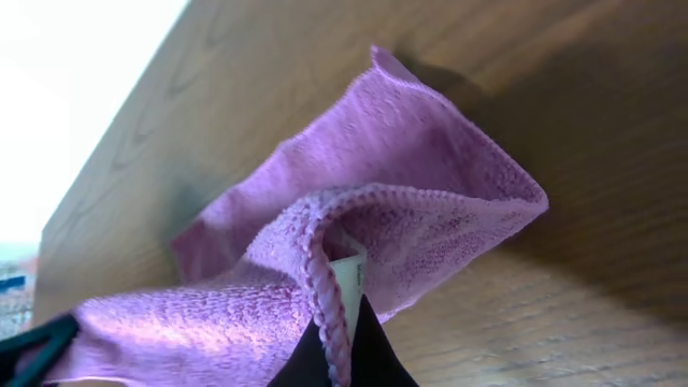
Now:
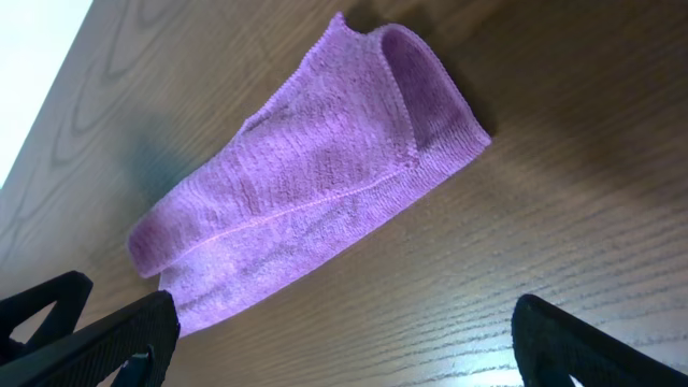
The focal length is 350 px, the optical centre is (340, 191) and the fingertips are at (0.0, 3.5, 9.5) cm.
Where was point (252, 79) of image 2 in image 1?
[296, 100]
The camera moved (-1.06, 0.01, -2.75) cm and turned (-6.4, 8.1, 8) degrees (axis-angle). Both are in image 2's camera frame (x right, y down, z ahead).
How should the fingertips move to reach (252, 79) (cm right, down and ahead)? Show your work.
Match in image 1: (296, 100)
Lens distortion: small
Without the rotation = (296, 100) rotated by (6.4, -8.1, -8) degrees = (226, 64)
Disparity in x = 226 - 252 = -26 px
Pixels from centre = 226 - 340 = -114 px
Depth = (focal length · move right - pixels from centre · move ahead) / disparity = (350 · (-1.06) - (-114) · (-2.75)) / (-26) = (-371 - 313.5) / (-26) = -684.5 / (-26) = 26.3 cm
Right of the camera = (x - centre x) · depth / focal length = (252 - 340) · 26.3 / 350 = -6.6 cm
Down from the camera = (y - centre y) · depth / focal length = (79 - 191) · 26.3 / 350 = -8.4 cm
Offset = (right, down, depth) - fingertips = (-6.6, -8.4, 26.3) - (0.0, 3.5, 9.5) = (-6.6, -11.9, 16.8) cm
If I closed now, would that point be between the fingertips? no
